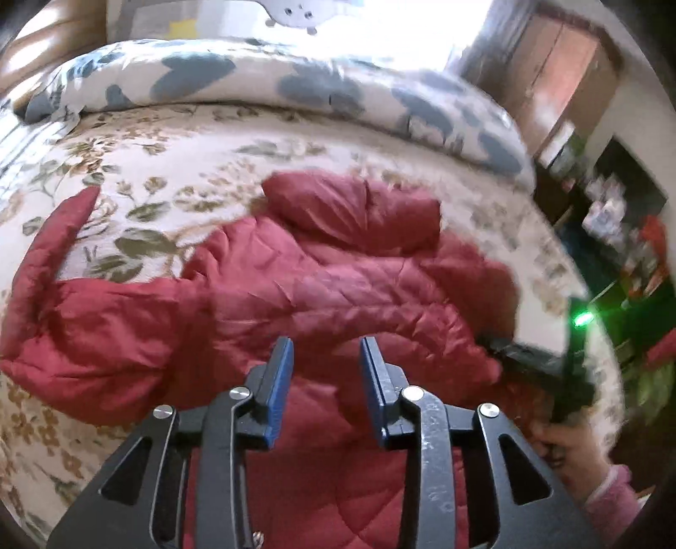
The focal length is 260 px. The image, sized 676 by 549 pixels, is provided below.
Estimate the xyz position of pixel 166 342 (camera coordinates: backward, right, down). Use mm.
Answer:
(-146, -105, 44)

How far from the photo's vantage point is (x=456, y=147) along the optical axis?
707mm

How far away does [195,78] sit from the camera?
17.72 inches

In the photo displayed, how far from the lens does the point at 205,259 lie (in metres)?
0.214

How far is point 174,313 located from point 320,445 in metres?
0.139

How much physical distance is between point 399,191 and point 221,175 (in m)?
0.276

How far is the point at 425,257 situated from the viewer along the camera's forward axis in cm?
34.0

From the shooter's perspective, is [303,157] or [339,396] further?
[303,157]

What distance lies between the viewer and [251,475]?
139 millimetres

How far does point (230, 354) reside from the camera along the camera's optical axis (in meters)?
0.162

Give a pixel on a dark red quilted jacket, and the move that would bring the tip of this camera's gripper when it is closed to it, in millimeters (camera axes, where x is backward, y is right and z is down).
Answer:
[330, 291], offset (-64, 4, -24)

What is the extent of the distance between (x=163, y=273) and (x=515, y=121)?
8.294ft

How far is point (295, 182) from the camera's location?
0.307 meters

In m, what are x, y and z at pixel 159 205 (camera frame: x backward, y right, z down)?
(-0.302, -0.231, -0.099)

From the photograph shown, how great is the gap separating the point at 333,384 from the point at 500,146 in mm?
1045

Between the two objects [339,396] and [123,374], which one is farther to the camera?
[339,396]

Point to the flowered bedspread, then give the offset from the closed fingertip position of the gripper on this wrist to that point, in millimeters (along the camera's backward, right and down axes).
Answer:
(178,143), offset (-264, -282, -289)

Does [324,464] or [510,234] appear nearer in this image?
[324,464]

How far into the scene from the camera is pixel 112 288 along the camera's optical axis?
14.7 centimetres

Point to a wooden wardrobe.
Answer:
(557, 88)
